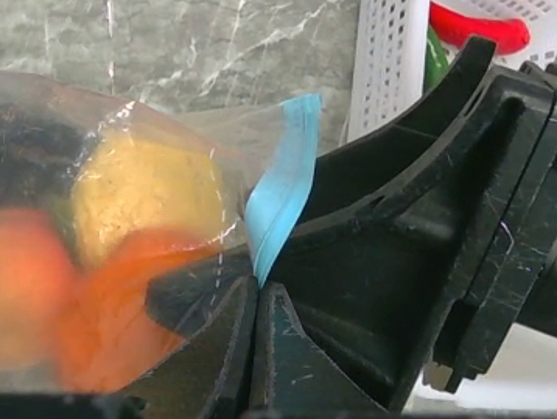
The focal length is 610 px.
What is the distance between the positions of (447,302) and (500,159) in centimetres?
3.6

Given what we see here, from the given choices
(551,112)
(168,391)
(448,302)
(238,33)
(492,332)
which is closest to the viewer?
(168,391)

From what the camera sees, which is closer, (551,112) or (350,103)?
(551,112)

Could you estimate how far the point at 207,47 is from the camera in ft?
1.291

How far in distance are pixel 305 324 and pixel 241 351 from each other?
0.064 m

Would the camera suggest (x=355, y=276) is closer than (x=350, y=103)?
Yes

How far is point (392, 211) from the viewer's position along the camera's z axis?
0.142 meters

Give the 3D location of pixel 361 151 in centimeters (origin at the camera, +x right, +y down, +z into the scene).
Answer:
(3.2, -2.2, 23.6)

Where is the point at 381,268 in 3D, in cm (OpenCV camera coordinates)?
(2.6, 1.5, 15.2)

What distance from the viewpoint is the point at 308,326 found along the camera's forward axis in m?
0.160

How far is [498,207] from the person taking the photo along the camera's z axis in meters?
0.130

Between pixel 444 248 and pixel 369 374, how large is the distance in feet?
0.128

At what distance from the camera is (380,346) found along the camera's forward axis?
0.518 ft

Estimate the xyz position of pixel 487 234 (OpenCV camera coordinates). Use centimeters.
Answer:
(4.6, 0.5, 13.3)

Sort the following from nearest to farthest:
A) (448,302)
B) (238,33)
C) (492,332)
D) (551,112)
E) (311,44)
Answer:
(551,112), (448,302), (492,332), (238,33), (311,44)

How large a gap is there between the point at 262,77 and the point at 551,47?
0.294m

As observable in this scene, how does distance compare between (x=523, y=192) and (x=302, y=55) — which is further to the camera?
(x=302, y=55)

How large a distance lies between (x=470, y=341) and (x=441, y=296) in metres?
0.035

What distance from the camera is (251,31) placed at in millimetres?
414

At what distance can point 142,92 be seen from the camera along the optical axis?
36.7 cm

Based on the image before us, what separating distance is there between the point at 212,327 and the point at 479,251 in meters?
0.064

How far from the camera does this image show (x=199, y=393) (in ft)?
0.264

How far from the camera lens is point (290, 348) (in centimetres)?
9.9
